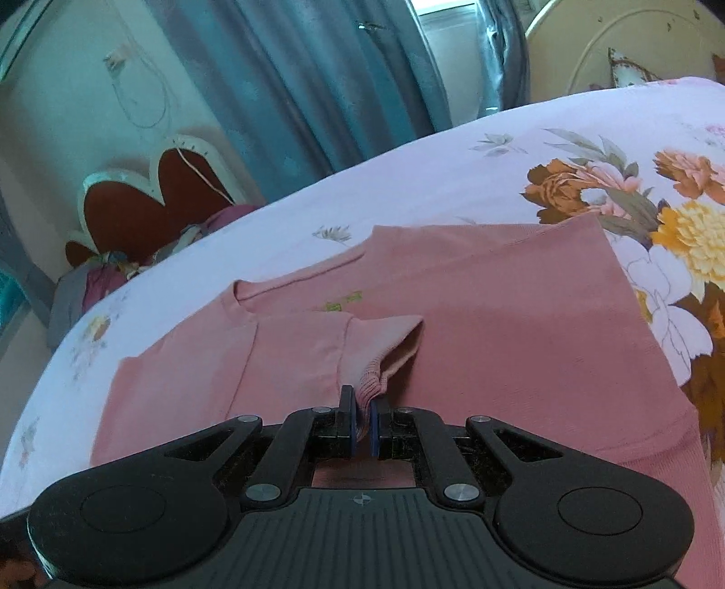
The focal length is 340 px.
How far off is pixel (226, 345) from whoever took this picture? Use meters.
0.306 meters
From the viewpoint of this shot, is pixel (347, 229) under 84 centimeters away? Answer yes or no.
yes
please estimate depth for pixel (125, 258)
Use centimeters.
152.1 centimeters
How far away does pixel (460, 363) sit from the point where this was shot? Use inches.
7.8 inches
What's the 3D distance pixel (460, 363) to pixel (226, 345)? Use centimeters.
21.9 centimeters
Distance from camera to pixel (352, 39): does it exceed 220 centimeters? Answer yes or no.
no
